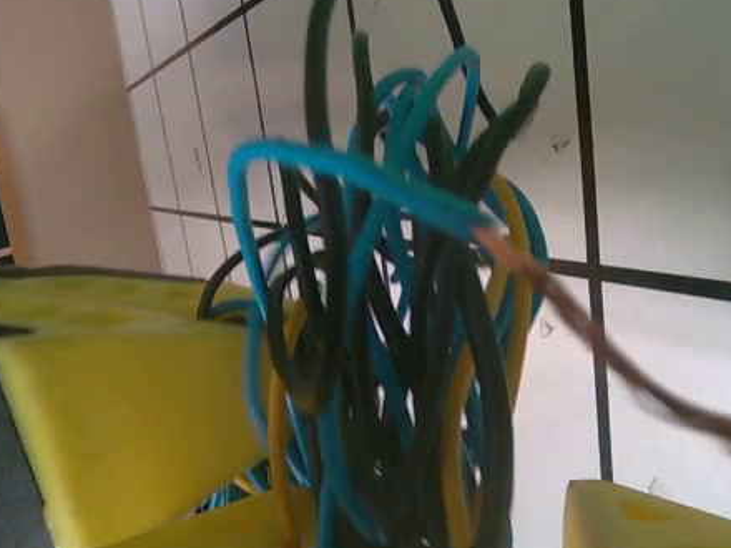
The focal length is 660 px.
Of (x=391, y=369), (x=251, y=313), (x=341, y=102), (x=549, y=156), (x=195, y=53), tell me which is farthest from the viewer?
(x=195, y=53)

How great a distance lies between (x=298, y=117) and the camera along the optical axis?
0.899 feet

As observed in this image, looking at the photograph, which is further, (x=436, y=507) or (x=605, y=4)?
(x=605, y=4)

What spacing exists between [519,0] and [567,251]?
0.060 meters

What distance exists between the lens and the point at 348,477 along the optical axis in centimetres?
8.2

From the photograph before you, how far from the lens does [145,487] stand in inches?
3.64

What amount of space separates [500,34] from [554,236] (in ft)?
0.169

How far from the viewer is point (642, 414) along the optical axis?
143 millimetres

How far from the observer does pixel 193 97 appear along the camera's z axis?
15.80 inches

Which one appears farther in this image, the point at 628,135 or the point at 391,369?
the point at 628,135

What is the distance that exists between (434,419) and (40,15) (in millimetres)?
645

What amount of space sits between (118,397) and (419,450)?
1.65 inches

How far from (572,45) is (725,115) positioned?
40 millimetres

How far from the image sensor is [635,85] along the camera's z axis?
0.127m

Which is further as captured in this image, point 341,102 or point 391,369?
point 341,102

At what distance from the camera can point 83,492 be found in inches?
3.50

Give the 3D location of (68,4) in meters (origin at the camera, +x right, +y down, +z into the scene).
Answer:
(-0.262, -0.240, 0.606)

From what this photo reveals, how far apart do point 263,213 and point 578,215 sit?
21.5 cm

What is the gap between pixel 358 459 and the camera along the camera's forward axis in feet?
0.268

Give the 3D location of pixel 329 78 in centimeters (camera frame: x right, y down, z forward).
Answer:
(-1.3, -7.1, 24.2)

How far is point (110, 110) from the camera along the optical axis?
628 mm

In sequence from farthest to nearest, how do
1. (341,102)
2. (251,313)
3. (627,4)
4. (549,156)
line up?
(341,102)
(549,156)
(627,4)
(251,313)

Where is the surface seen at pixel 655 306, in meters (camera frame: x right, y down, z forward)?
(0.061, 0.007, 0.134)
